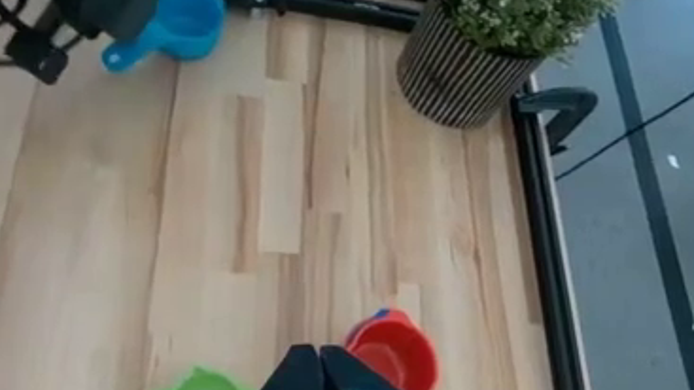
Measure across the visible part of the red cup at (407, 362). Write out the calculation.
True size ~ 7.7 cm
Endpoints: (367, 322), (434, 389)
Size in pixels = sqrt((434 - 367)**2 + (389 - 322)**2) = 95 px
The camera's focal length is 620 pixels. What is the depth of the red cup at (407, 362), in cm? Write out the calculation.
Depth = focal length * true size / size in pixels = 620 * 7.7 / 95 = 50.3 cm
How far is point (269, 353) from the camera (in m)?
0.547
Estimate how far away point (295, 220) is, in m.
0.605
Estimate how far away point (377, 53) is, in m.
0.716
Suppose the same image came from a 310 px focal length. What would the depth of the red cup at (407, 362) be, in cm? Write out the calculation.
Depth = focal length * true size / size in pixels = 310 * 7.7 / 95 = 25.1 cm
